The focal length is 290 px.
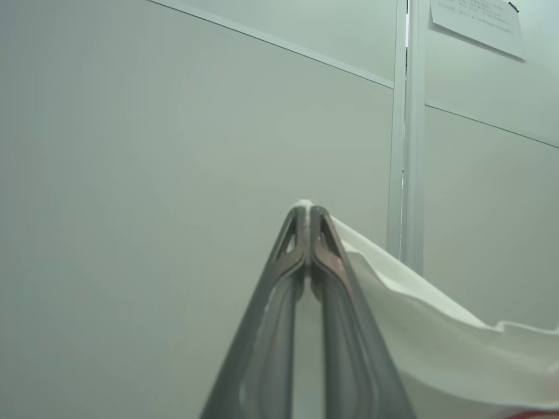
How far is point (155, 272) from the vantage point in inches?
14.45

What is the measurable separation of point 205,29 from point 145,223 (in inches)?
11.67

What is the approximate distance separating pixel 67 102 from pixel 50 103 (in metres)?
0.019

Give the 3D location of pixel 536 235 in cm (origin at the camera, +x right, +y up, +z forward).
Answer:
(51.0, -5.4, 52.1)

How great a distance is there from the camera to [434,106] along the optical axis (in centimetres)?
50.3

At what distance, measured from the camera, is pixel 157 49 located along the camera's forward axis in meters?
0.398

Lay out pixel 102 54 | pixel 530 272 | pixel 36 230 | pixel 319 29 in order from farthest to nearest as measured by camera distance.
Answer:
1. pixel 530 272
2. pixel 319 29
3. pixel 102 54
4. pixel 36 230

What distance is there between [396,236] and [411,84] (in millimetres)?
283

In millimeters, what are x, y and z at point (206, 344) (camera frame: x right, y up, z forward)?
(-93, -174, 374)

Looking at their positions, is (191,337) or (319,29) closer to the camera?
(191,337)

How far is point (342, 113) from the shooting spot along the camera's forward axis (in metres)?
0.453

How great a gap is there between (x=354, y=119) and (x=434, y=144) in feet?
0.540

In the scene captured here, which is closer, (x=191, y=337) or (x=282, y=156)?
(x=191, y=337)

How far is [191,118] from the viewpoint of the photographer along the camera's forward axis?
1.303 ft

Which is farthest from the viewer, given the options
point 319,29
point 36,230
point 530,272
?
point 530,272

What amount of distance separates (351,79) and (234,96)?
0.664 ft

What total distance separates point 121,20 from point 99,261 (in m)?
0.329

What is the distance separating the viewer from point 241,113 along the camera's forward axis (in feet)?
1.356

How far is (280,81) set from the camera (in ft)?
1.426

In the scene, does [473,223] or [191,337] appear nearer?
[191,337]

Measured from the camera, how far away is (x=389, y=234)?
46.0cm

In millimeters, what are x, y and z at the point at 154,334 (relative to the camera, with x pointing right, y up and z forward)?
(-154, -154, 359)

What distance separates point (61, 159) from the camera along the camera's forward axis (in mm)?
358
